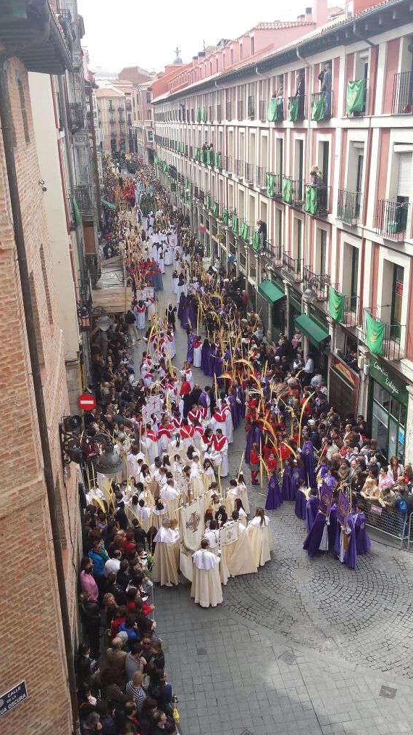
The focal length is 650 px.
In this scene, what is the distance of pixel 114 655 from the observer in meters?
9.56

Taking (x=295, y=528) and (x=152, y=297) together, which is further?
(x=152, y=297)

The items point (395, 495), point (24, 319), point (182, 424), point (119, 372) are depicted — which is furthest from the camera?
point (119, 372)

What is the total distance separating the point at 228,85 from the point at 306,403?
23.6 m

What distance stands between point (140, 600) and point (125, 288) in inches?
595

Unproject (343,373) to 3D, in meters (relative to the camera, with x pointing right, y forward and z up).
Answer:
(4.11, 19.58, -0.17)

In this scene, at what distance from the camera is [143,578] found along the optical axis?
1169cm

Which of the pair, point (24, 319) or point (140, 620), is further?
point (140, 620)

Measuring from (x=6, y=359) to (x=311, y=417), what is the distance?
40.4 feet

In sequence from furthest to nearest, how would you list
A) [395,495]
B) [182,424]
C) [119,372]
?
[119,372] > [182,424] > [395,495]

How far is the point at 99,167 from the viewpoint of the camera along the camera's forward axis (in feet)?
189

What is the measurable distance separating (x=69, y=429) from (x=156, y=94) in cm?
7416

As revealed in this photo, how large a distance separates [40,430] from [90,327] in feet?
48.8

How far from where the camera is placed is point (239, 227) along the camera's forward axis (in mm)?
33864

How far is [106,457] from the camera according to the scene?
387 inches

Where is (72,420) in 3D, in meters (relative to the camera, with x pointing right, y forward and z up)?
(-1.93, 9.41, -0.76)

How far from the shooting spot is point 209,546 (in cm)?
1233

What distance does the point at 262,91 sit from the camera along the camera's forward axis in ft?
92.1

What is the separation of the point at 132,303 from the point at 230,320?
554cm

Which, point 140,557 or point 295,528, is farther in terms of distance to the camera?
point 295,528

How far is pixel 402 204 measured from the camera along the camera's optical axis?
14871mm

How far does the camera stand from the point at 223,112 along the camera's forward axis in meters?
37.0

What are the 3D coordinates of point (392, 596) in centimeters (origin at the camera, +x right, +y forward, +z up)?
(355, 1250, -436)
